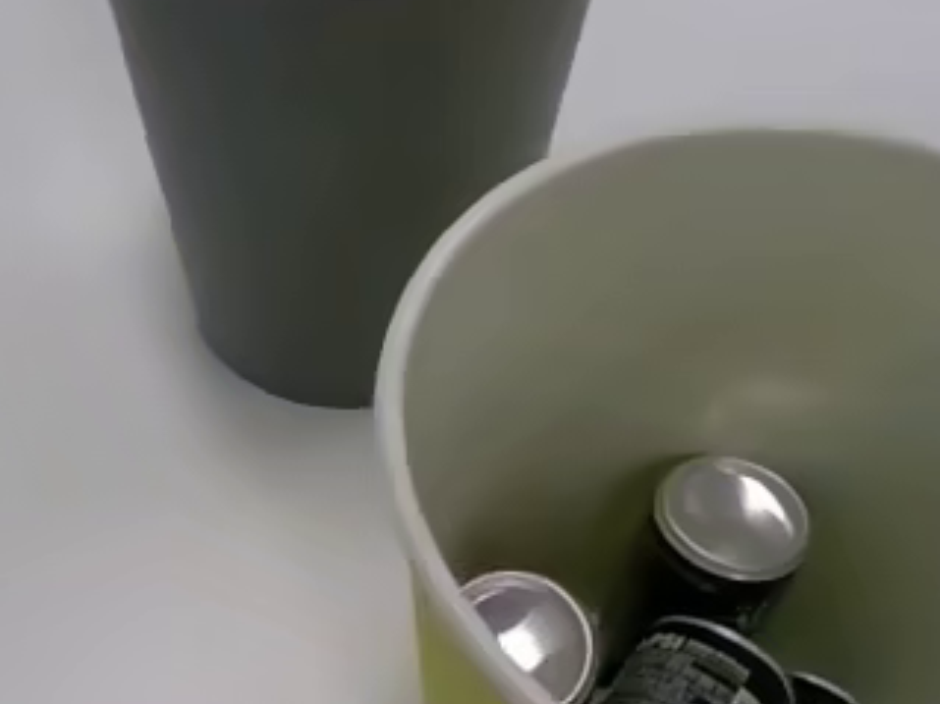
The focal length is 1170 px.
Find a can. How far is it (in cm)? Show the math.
Pixel: (732, 540)
Edge pixels: (640, 546), (772, 597)
Span in pixels = sqrt((772 - 640)**2 + (597 - 546)**2) = 142 px
Actual span ~ 4.5 cm
Depth = focal length * actual span / span in pixels = 1170 * 4.5 / 142 = 37.1 cm
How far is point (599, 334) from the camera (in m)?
0.35
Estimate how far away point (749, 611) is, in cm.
38.0
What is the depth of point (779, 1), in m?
0.72
